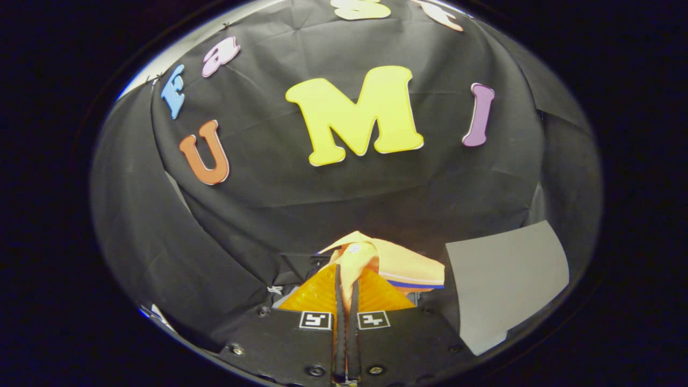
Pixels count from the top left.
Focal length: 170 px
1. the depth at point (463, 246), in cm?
30.4
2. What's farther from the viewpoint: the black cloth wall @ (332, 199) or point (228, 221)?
point (228, 221)
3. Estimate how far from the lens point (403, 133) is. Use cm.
46.1
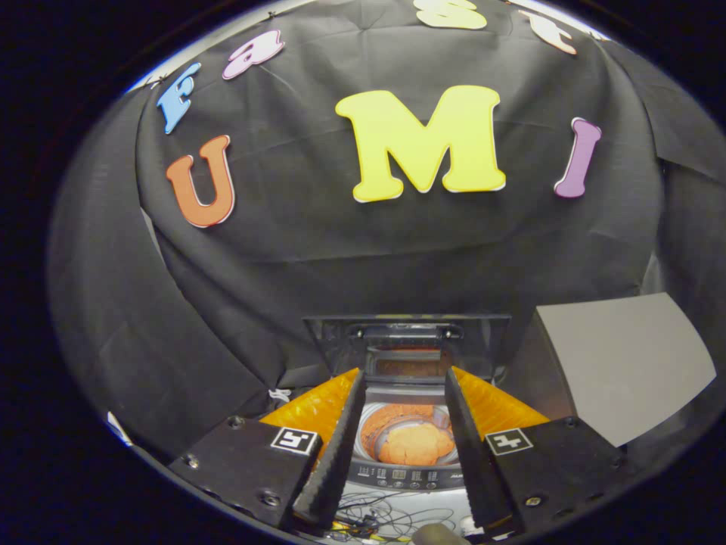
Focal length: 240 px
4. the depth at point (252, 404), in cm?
101.4
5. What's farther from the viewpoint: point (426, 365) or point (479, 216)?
point (479, 216)
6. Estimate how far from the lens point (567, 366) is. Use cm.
21.0
